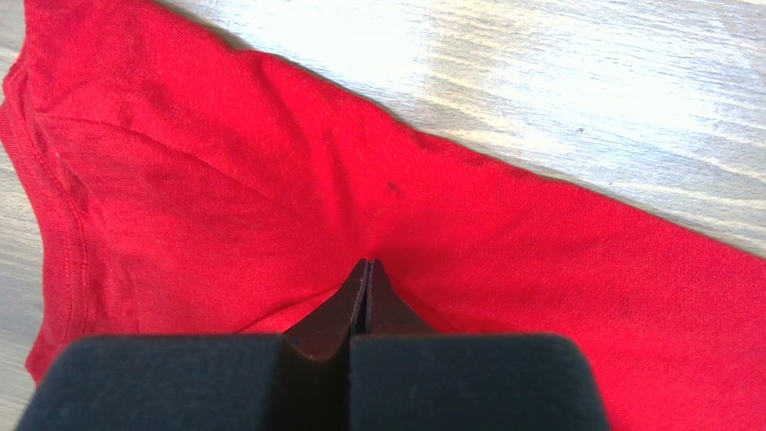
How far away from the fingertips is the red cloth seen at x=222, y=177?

7.4 centimetres

